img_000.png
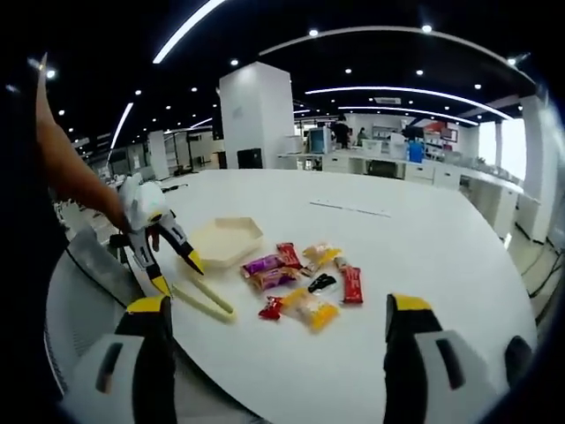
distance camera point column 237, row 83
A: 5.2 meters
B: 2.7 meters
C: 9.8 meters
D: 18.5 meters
B
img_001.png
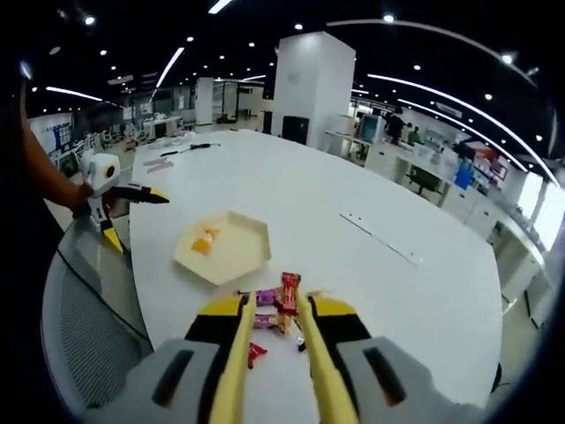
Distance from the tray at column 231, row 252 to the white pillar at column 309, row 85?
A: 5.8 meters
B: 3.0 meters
B
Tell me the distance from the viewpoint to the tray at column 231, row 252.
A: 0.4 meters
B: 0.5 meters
A
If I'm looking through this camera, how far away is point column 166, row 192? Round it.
0.6 meters
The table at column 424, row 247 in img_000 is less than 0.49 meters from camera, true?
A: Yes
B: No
A
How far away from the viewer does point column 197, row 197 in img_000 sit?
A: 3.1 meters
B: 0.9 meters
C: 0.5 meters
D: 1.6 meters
B
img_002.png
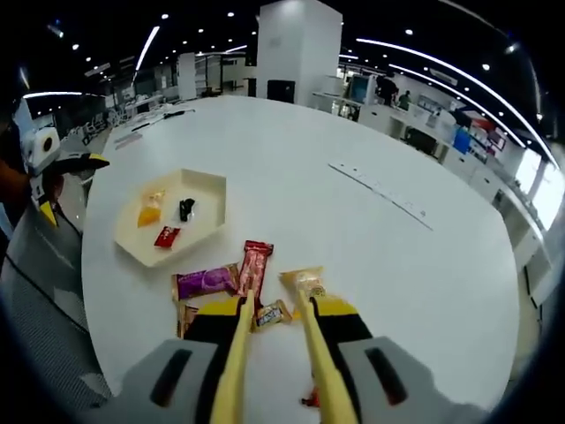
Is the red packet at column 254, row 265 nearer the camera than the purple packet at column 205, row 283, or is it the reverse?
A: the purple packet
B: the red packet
A
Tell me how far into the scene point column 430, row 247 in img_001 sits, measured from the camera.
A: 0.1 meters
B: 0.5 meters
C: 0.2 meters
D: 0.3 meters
B
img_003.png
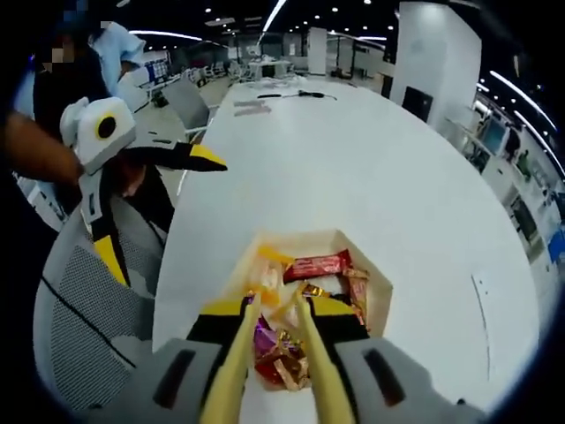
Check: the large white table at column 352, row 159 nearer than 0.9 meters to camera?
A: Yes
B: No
A
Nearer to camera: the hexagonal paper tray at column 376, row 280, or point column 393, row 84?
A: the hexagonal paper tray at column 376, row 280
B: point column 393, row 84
A
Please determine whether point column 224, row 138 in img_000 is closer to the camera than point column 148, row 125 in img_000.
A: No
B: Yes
B
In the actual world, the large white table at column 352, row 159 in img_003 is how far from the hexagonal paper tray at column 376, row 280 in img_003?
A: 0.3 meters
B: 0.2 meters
A
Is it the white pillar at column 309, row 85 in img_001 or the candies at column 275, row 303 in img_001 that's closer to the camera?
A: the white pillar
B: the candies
B
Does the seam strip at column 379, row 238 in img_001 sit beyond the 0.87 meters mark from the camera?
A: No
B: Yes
A
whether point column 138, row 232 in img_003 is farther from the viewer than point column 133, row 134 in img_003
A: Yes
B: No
A
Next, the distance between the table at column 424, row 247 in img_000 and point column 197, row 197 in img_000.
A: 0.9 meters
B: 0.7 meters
A
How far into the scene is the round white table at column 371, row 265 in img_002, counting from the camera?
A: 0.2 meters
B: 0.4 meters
A
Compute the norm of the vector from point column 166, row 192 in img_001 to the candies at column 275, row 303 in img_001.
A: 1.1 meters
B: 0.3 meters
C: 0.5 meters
C
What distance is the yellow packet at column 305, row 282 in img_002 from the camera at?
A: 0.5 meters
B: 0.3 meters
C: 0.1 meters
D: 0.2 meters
D
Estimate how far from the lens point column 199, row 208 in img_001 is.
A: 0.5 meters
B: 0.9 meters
A
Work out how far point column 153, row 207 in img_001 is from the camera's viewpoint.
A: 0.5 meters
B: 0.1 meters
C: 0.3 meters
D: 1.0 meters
A
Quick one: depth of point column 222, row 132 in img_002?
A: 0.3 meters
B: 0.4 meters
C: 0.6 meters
C
